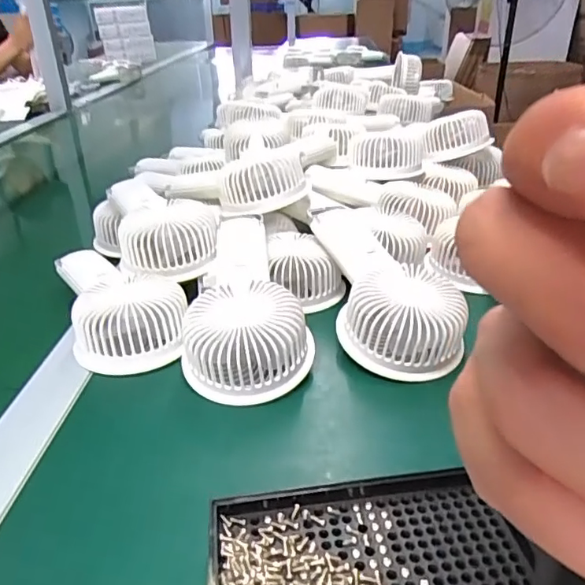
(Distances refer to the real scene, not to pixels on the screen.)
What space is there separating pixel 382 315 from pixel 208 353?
0.387 ft

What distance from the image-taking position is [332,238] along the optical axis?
427 mm

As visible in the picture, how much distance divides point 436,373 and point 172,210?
0.26 m

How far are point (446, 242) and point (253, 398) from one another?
24.8 centimetres

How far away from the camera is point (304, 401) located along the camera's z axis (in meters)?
0.34

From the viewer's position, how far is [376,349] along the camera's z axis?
1.172 feet

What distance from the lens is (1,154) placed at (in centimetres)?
107.0

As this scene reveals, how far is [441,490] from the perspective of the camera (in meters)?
0.26

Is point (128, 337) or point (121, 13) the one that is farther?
point (121, 13)

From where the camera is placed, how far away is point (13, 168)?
6.039 ft

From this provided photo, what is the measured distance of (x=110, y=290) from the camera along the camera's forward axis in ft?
1.30

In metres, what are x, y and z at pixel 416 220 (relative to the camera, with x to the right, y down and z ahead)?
(0.116, -0.068, 0.506)

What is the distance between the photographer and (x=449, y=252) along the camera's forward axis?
0.48 metres

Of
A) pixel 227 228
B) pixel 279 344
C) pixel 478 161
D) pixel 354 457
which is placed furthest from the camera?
pixel 478 161

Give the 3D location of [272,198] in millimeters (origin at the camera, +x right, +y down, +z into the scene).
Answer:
(-19, -85, 489)

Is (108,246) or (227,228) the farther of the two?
(108,246)

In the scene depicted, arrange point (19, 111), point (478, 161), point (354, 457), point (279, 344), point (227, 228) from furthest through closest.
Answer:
point (19, 111) > point (478, 161) > point (227, 228) > point (279, 344) > point (354, 457)

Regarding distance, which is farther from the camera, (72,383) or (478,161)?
(478,161)

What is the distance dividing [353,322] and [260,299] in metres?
0.07

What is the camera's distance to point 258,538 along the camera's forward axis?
23.7 cm

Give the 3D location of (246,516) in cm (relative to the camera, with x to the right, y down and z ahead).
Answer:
(-2.2, 10.6, 24.8)

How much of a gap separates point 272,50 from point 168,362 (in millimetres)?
2454
